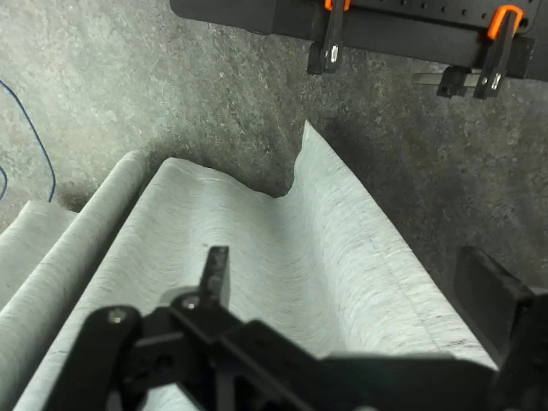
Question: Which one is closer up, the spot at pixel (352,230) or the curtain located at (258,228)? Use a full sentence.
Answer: From the camera's viewpoint, the closer of the spot at pixel (352,230) and the curtain located at (258,228) is the spot at pixel (352,230).

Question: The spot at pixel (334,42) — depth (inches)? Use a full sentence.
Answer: Seen from the camera, the spot at pixel (334,42) lies at a depth of 19 in.

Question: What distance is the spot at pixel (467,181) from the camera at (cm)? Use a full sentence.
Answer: The camera is separated from the spot at pixel (467,181) by 144 cm.

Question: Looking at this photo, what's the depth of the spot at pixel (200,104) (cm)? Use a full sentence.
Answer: From the viewpoint of this photo, the spot at pixel (200,104) is 137 cm away.

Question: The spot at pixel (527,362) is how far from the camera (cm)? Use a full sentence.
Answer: The range from the camera to the spot at pixel (527,362) is 9 cm.

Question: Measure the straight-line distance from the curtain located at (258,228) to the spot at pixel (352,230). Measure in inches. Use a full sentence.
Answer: The curtain located at (258,228) and the spot at pixel (352,230) sit about 18 in from each other.

